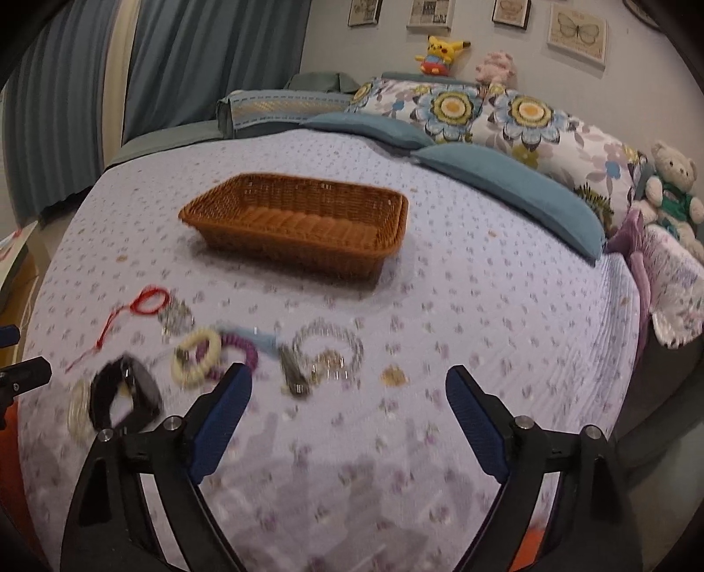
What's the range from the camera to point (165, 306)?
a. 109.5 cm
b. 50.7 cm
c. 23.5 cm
c.

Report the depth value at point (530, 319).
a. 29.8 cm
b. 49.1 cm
a.

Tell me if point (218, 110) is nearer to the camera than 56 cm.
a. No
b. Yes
a.

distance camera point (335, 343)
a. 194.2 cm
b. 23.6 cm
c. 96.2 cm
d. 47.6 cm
b.

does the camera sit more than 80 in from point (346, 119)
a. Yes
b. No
b.

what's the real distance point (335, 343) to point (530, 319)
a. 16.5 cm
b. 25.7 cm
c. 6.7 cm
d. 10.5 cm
b.

